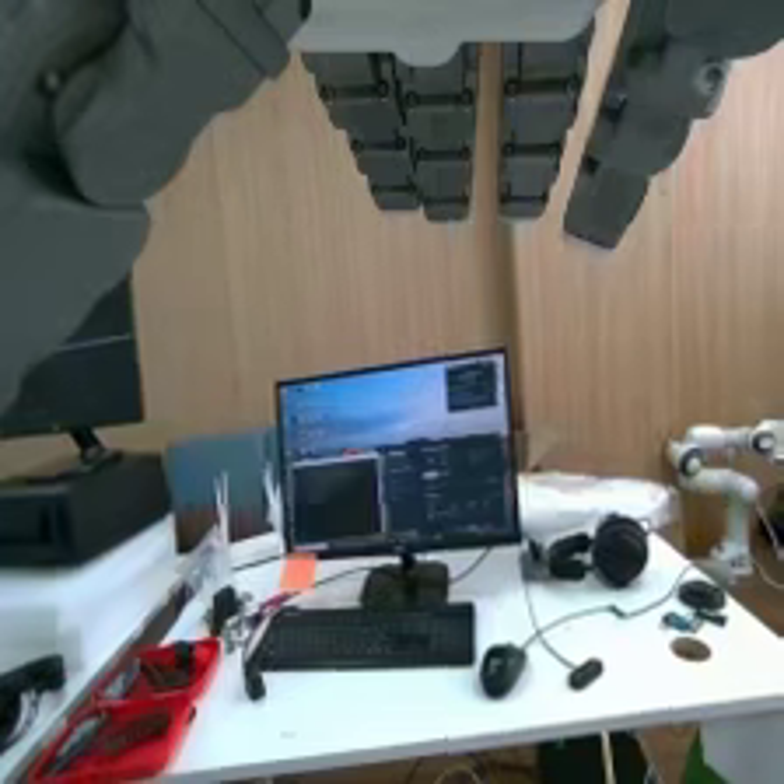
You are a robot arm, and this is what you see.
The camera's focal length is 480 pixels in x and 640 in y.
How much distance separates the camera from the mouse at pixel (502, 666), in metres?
0.789 m.
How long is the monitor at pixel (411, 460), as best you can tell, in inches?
20.9 in.
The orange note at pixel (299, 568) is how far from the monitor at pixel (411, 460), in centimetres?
32.0 cm.
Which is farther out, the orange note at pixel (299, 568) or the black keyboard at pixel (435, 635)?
The orange note.
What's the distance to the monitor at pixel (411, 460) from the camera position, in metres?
1.084 m.
